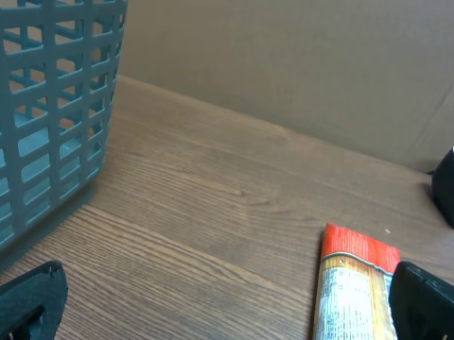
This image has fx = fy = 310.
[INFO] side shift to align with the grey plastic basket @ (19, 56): Left by 4 inches
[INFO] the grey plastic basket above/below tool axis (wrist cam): Up by 2 inches
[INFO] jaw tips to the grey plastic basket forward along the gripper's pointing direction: 4 inches
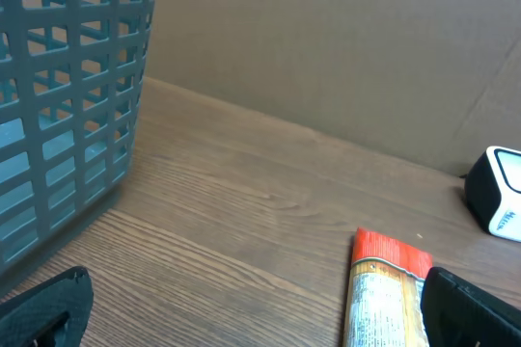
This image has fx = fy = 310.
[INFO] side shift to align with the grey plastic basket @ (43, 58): Left by 4 inches
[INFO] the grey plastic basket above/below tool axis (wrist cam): Up by 2 inches
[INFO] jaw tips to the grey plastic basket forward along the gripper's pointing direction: 4 inches
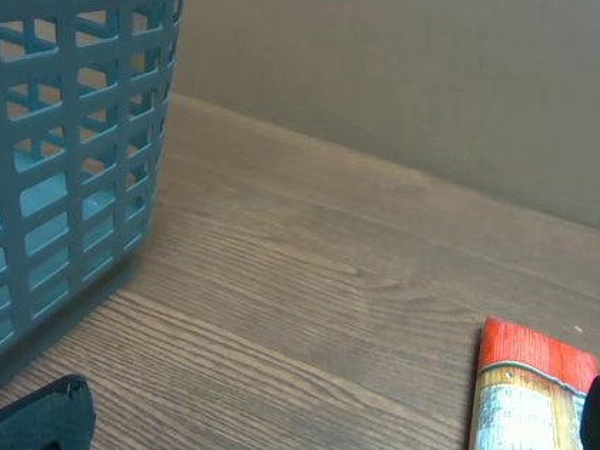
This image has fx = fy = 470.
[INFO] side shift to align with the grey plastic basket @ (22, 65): Left by 4 inches
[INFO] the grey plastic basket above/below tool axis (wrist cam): Up by 2 inches
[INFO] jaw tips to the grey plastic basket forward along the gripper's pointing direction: 4 inches
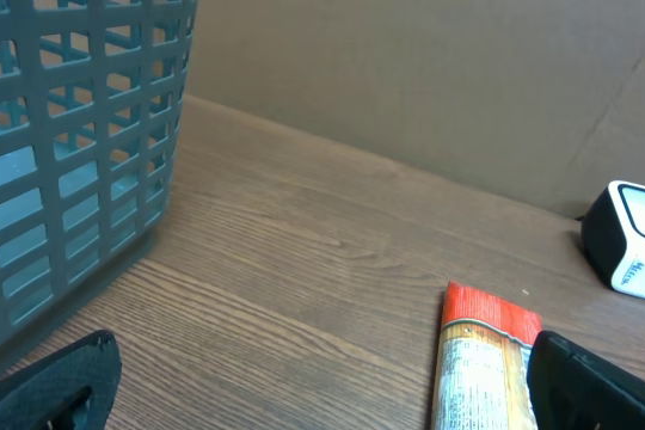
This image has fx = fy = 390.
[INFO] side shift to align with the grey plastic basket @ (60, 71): Left by 4 inches
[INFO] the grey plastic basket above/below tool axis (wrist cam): Up by 2 inches
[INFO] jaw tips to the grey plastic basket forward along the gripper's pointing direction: 4 inches
